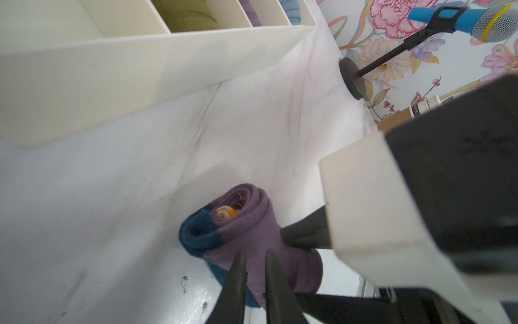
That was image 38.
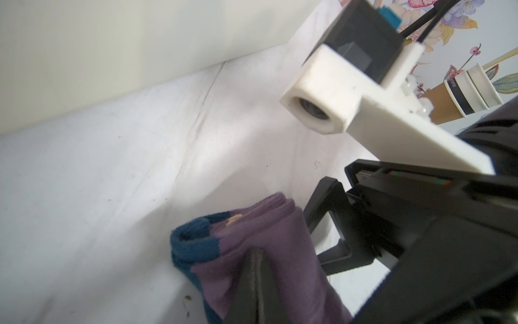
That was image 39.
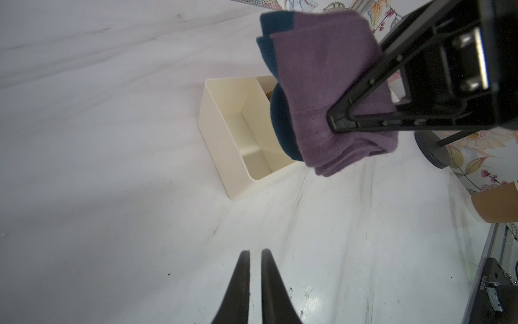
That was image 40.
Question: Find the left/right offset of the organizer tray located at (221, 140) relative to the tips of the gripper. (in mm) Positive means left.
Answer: +35

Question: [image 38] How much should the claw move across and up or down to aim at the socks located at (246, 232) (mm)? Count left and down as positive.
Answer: +5, -3

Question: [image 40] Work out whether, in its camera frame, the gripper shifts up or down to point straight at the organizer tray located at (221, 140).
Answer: up

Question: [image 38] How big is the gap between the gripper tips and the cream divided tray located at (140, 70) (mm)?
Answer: 111

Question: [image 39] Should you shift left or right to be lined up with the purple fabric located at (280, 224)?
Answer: right

